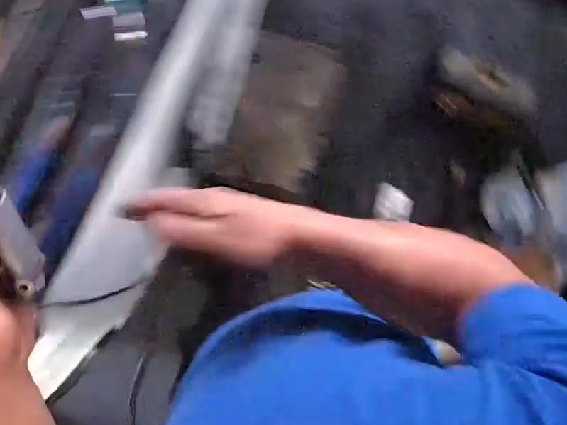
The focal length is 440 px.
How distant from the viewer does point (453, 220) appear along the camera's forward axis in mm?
1372

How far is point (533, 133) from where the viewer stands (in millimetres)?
1271

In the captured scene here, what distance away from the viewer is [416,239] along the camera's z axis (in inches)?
14.27

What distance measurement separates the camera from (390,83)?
4.375ft

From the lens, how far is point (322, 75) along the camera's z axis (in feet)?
4.096

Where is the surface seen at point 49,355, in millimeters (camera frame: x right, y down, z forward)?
(-340, 224, 563)

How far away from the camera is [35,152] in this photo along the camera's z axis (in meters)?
0.439

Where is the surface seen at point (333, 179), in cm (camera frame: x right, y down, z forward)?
(14.5, -9.3, 126.6)

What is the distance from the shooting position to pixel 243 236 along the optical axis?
0.329m

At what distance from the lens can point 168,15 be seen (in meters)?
0.536

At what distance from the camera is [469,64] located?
1.300 metres

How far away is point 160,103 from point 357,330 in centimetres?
38.9

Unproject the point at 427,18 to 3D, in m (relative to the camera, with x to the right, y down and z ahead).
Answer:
(0.503, -0.626, 1.299)
